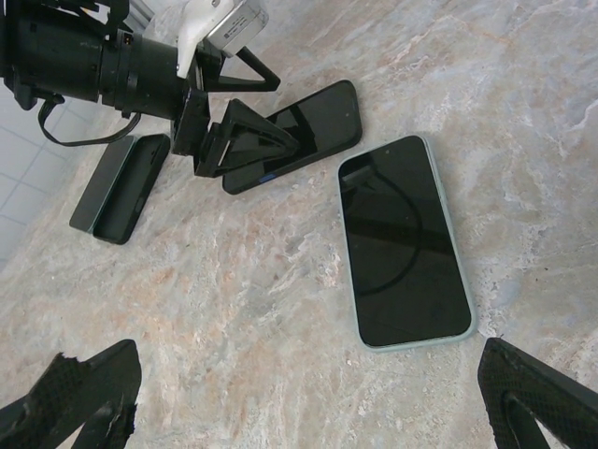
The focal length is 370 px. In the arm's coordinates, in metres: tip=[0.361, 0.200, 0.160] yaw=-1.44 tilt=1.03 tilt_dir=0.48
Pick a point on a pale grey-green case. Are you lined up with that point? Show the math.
Pale grey-green case: pixel (404, 241)
Going straight down, the gripper lands at: (439, 390)
Offset right in the picture ~ -0.005 m
Offset up in the picture ~ 0.090 m
Picture right, in the arm's axes = (cos(yaw), sin(yaw)) = (cos(-1.44), sin(-1.44)) = (0.130, -0.991)
Picture up, in the arm's axes = (-sin(yaw), cos(yaw)) = (0.991, 0.130)
Move = offset right * picture right + offset up * picture up = -0.005 * (0.130, -0.991) + 0.090 * (0.991, 0.130) = (0.089, 0.017) m
Target = tip + move = (0.361, 0.200) + (0.089, 0.017) = (0.450, 0.217) m
Distance to move = sqrt(0.089**2 + 0.017**2) = 0.091 m
Lined up (within 0.02 m)? 0.091 >= 0.02, so no
